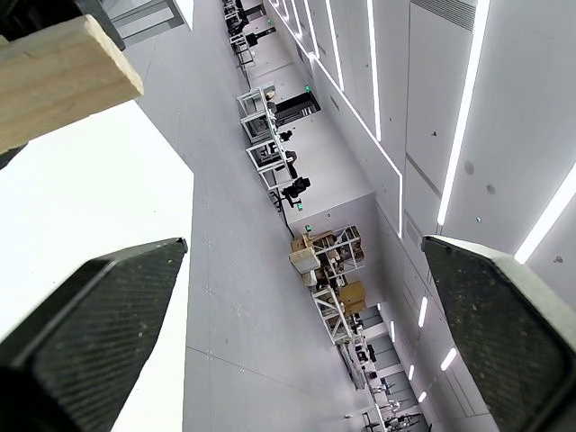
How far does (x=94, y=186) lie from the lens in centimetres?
40.3

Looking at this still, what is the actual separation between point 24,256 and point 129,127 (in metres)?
0.364

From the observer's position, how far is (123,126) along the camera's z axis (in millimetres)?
533

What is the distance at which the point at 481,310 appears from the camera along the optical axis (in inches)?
2.64

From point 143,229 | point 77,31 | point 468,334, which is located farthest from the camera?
point 143,229

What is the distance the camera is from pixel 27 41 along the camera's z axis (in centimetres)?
12.4

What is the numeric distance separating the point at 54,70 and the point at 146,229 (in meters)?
0.387

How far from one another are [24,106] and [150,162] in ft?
1.604

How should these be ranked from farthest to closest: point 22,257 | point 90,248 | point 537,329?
point 90,248 → point 22,257 → point 537,329

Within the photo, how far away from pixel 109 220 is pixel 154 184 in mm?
171

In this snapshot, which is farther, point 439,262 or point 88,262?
point 439,262

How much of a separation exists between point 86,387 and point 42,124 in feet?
0.484

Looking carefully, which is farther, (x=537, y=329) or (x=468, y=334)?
(x=468, y=334)

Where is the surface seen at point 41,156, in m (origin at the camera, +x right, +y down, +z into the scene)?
(-0.321, -0.091, 0.340)

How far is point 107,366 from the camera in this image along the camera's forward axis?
61 millimetres

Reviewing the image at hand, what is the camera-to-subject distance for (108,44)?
134 millimetres

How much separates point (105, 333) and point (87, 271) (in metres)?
0.014

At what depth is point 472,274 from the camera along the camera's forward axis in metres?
0.071

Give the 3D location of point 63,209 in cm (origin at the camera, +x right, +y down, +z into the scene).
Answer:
(-29.3, -2.5, 34.1)

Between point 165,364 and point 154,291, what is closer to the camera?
point 154,291

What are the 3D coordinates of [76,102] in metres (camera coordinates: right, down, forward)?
(-0.113, -0.065, 0.139)

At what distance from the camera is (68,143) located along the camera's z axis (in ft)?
1.273

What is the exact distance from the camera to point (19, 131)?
0.442ft
